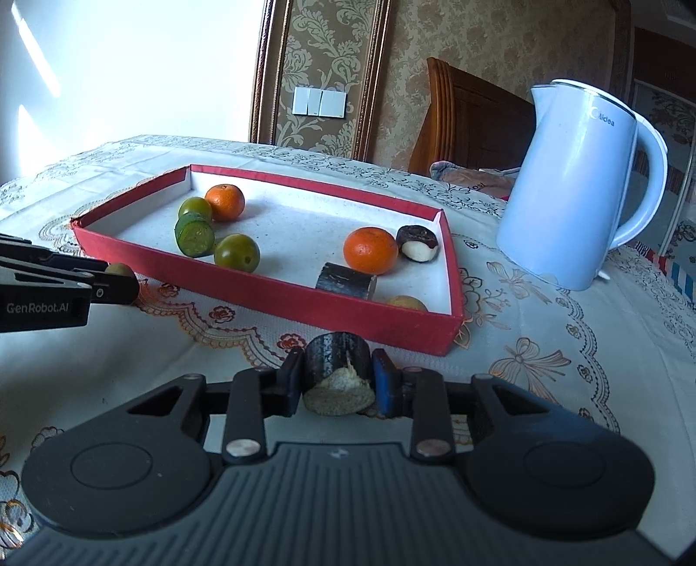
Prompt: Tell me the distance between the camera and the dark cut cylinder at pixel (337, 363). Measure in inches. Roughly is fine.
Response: about 5 in

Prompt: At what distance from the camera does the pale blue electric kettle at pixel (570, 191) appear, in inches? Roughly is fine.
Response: about 11 in

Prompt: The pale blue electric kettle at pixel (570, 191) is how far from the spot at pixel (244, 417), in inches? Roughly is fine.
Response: about 14 in

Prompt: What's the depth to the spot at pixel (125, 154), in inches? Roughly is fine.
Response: about 21 in

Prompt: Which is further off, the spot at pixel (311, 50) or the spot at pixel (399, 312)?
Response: the spot at pixel (311, 50)

